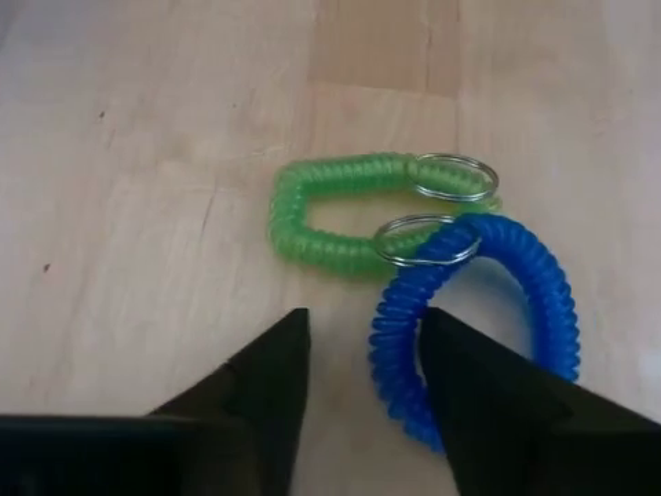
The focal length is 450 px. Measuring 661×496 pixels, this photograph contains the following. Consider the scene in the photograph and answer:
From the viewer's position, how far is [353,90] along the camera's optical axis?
0.142m

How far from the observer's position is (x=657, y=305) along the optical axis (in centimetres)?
12.6

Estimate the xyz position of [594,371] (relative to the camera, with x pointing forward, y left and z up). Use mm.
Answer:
(118, -69, -32)

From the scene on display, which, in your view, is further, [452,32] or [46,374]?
[452,32]

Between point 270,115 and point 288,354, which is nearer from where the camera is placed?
point 288,354

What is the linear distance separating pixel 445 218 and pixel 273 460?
0.269 ft

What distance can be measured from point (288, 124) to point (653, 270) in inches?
4.47

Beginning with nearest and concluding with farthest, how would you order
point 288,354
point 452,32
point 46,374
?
point 288,354 < point 46,374 < point 452,32

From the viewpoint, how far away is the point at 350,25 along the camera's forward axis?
15.0cm

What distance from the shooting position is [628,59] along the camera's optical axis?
0.507 ft

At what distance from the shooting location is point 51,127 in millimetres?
130

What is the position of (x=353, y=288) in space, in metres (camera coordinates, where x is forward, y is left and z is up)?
(0.120, -0.006, -0.011)

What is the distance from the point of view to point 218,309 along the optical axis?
0.381ft

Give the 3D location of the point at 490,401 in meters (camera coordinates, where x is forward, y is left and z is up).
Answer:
(0.067, -0.024, -0.023)

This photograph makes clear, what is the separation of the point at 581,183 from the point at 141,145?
13.2cm

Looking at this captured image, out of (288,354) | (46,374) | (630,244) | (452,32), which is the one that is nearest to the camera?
(288,354)

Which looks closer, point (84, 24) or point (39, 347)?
point (39, 347)

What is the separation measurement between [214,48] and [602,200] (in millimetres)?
129

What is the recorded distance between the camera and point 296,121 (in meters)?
0.136

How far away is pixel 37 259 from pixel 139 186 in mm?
33

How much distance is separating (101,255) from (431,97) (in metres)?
0.110

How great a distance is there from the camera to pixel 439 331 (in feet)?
0.299

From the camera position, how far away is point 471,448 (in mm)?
75
